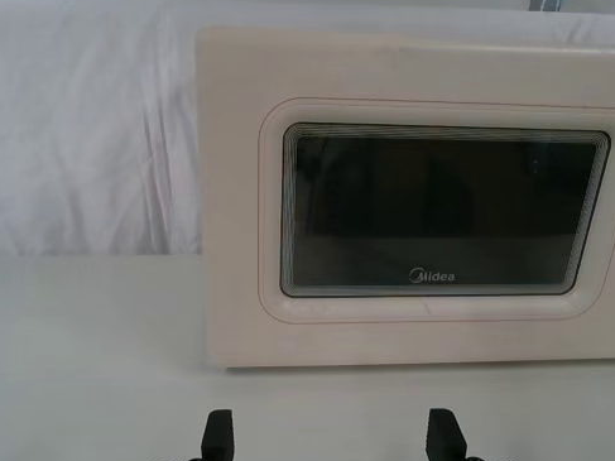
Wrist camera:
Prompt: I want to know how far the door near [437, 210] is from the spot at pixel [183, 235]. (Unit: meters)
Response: 0.423 m

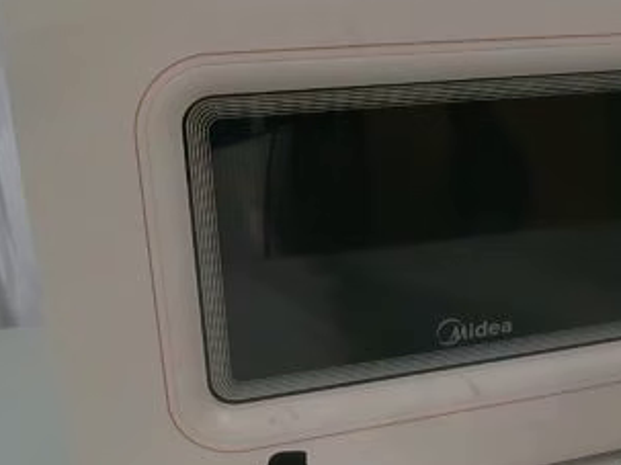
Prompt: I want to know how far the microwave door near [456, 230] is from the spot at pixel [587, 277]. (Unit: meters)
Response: 0.070 m

